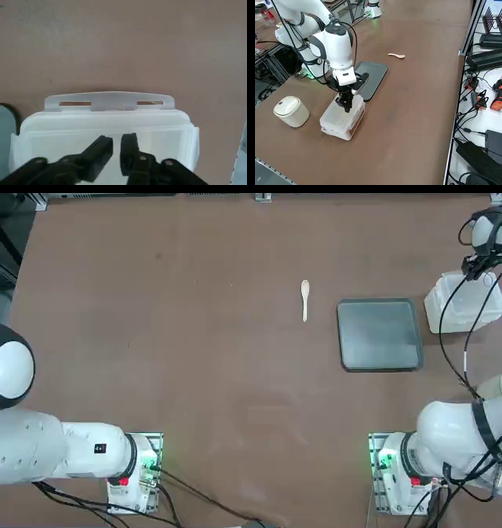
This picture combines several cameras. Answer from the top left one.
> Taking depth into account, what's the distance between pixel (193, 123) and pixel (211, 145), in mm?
Estimated: 88 mm.
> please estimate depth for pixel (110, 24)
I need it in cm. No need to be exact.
Close to 27 cm.
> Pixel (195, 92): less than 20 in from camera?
yes
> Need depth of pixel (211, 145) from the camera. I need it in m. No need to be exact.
It's roughly 0.38 m from the lens.
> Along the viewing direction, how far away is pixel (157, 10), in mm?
Depth: 287 mm.
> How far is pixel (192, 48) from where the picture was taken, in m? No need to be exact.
0.32 m, roughly.
